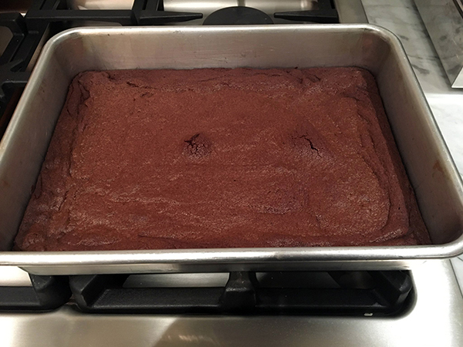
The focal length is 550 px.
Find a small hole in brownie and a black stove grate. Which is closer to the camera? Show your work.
Small hole in brownie: pixel (197, 146), depth ≈ 51.5 cm
Black stove grate: pixel (252, 294), depth ≈ 43.1 cm
Depths: 43.1 < 51.5
Closer to the camera: black stove grate
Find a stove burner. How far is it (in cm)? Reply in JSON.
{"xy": [237, 16], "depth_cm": 62.8}
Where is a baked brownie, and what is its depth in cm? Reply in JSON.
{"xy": [222, 163], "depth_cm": 51.1}
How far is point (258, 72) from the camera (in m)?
0.58
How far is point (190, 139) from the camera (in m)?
0.52
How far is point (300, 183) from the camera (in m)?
0.50
